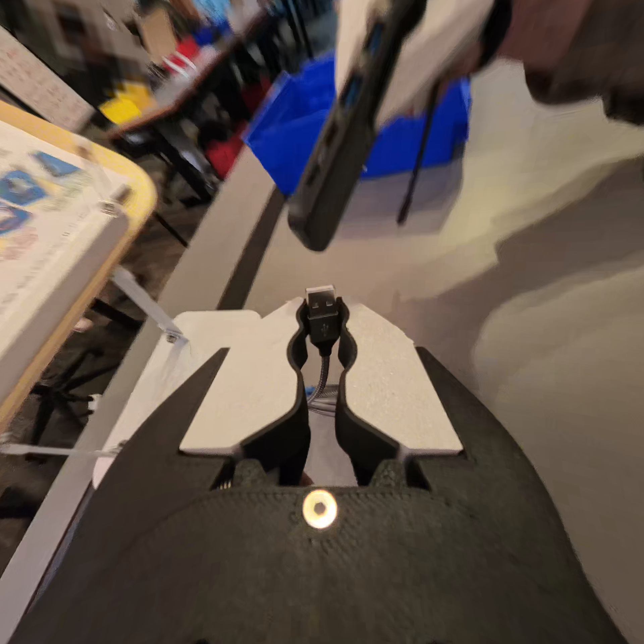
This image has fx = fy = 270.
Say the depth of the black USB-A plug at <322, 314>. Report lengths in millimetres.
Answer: Somewhere near 111 mm.
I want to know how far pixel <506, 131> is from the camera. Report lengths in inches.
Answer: That's 13.8 in.
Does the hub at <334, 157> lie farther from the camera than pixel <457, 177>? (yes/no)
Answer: no
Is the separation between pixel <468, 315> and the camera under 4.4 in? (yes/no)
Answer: no
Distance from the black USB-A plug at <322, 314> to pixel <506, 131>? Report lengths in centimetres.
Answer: The distance is about 41.9 cm.
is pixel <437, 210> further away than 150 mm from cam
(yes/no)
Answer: yes
